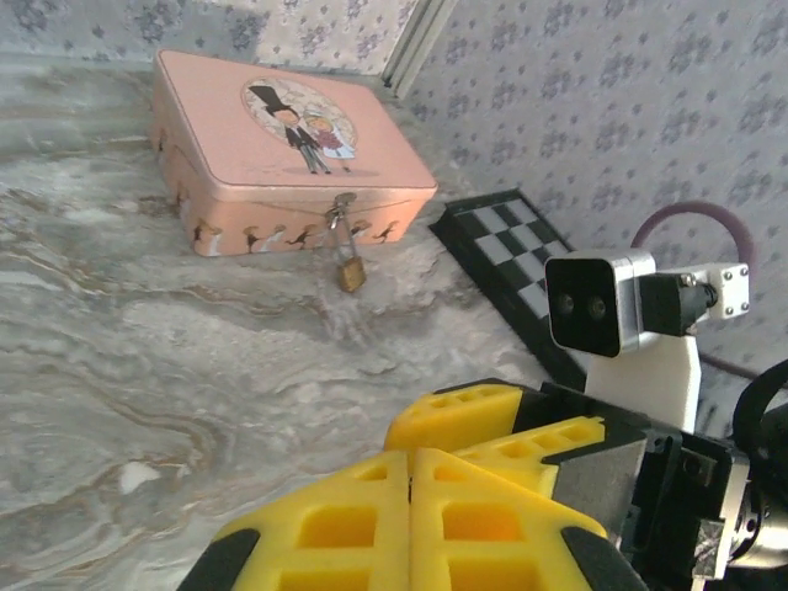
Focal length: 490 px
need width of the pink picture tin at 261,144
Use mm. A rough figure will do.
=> Probably around 264 millimeters.
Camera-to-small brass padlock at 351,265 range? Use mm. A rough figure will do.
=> Around 469 millimeters.
